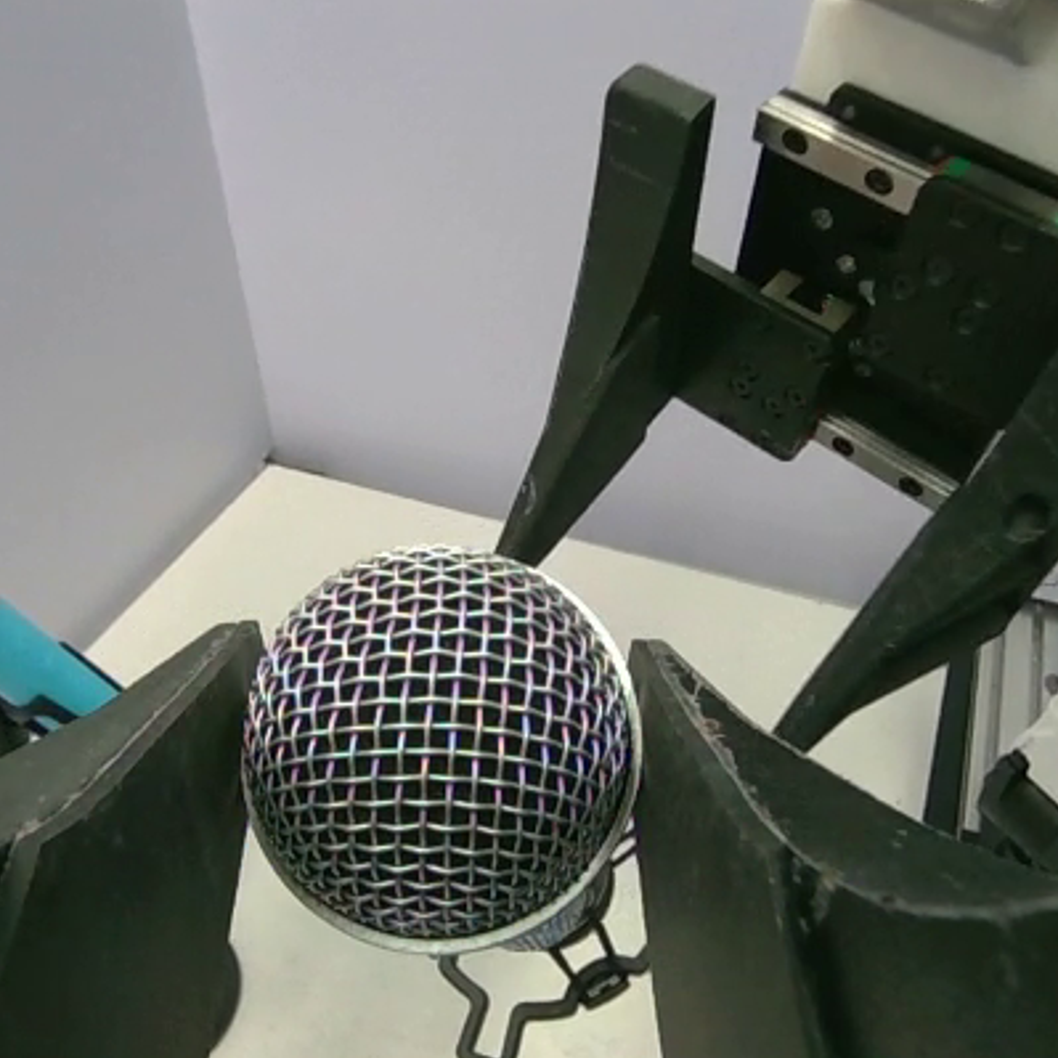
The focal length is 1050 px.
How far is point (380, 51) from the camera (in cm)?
84.0
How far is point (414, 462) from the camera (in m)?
1.10
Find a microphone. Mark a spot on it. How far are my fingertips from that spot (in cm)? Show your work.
Where the fingertips would meet: at (442, 656), depth ≈ 14.9 cm
Microphone: at (444, 730), depth ≈ 11.6 cm
Forward = object depth − fingertip depth = 11.6 − 14.9 = -3.3 cm
Right of the fingertips ≈ 0.1 cm
Down from the fingertips ≈ 0.4 cm
Total distance = √(forward² + right² + down²) = √((-3.3)² + 0.1² + 0.4²) = 3.3 cm
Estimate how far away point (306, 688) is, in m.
0.12
